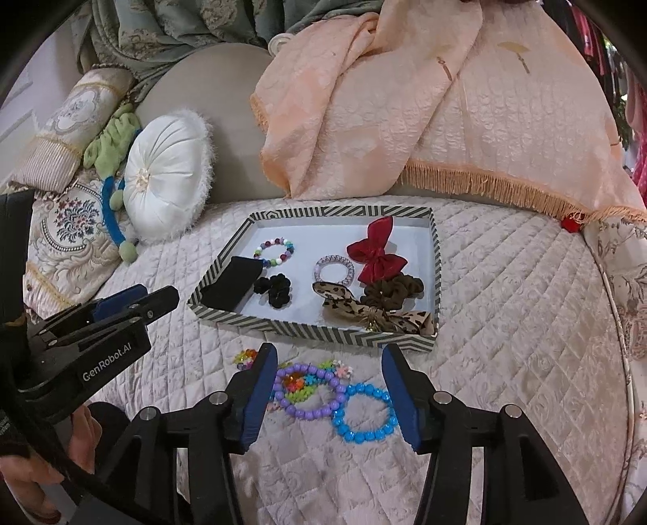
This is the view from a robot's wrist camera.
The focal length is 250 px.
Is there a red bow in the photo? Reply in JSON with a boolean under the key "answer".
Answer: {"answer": true}
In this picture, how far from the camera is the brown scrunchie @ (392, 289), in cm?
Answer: 26.9 cm
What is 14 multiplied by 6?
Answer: 14 multiplied by 6 is 84.
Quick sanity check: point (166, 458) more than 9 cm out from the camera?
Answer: no
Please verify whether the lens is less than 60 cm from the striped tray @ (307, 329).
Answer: yes
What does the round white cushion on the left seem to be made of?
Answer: Shiny, satin-like fabric
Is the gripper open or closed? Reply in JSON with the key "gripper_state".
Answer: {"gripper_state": "open"}
